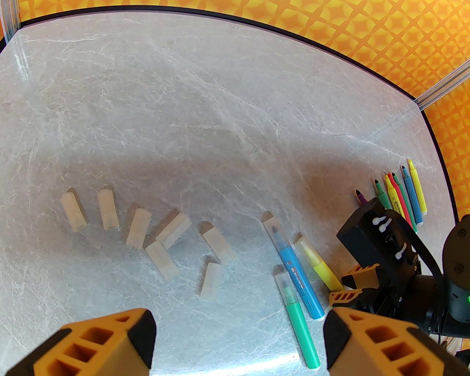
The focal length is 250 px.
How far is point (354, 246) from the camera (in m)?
0.184
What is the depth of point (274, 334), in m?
0.230
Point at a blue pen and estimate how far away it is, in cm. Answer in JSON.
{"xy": [408, 182], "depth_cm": 38.3}
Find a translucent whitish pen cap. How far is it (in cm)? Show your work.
Location: (273, 227)
Edges: (269, 219), (284, 248)
Size in the image = √((284 − 269)² + (248 − 219)²) = 33 px
Actual size ≈ 3.5 cm
Depth = focal length × actual size ÷ size in the image = 250 × 3.5 ÷ 33 = 26.5 cm
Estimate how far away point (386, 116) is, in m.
0.447
